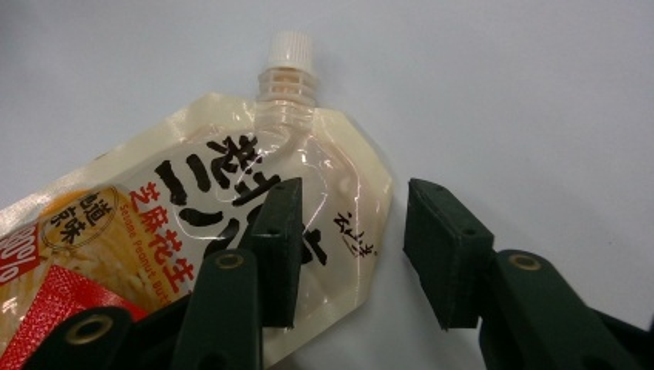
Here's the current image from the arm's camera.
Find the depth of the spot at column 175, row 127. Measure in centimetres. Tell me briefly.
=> The distance from the camera to the spot at column 175, row 127 is 13.4 cm.
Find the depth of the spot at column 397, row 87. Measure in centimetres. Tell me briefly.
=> The distance from the camera to the spot at column 397, row 87 is 13.7 cm.
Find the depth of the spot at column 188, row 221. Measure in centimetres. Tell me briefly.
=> The distance from the camera to the spot at column 188, row 221 is 10.4 cm.
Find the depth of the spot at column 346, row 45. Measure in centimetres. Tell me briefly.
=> The distance from the camera to the spot at column 346, row 45 is 14.7 cm.
